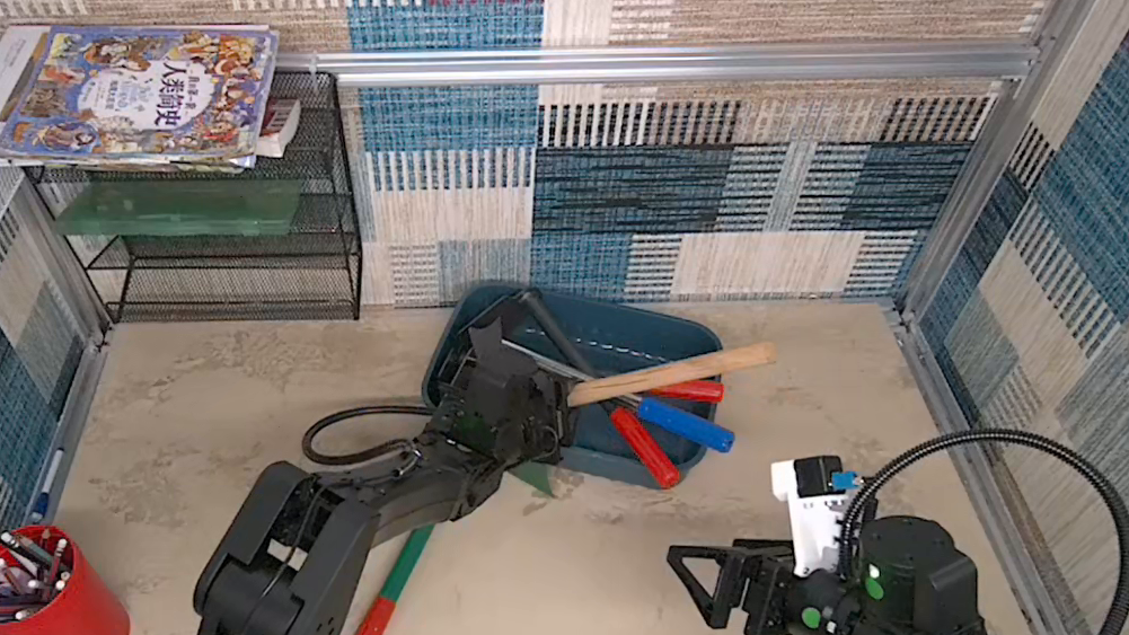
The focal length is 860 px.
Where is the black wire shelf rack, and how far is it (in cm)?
(273, 240), 117.3 cm
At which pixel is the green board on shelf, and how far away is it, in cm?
(223, 209), 102.4 cm
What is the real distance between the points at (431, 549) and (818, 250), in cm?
69.6
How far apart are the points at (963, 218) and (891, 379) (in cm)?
23.1
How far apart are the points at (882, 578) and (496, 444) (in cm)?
35.8
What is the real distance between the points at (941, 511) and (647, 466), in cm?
38.9
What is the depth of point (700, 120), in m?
1.054
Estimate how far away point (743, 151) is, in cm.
108.7
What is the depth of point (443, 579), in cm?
97.7
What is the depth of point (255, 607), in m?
0.579
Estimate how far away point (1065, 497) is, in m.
0.975
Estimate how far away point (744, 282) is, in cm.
125.5
